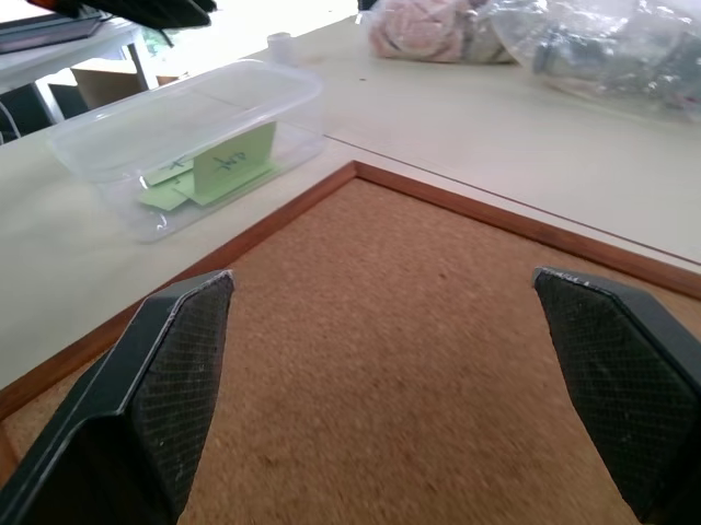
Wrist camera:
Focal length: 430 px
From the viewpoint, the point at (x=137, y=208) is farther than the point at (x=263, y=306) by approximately 91 millimeters.
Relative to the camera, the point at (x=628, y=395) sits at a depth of 68 millimeters.
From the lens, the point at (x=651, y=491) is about 64 millimeters away.
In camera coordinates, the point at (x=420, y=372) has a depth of 198 millimeters.
